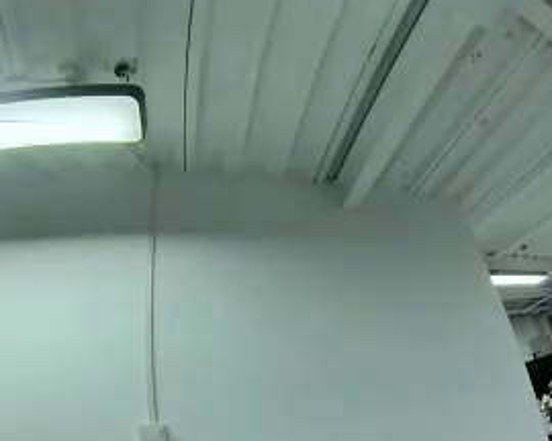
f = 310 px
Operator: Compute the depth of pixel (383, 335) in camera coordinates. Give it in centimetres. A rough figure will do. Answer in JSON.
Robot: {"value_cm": 131}
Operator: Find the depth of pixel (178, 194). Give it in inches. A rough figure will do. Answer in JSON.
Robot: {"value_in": 63}
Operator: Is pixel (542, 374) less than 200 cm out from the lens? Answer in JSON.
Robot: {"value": false}
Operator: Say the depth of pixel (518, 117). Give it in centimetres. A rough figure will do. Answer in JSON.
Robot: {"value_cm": 157}
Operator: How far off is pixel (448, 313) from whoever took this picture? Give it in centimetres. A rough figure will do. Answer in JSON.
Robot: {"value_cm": 147}
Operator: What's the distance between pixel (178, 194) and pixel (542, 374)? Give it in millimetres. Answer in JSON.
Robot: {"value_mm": 5431}
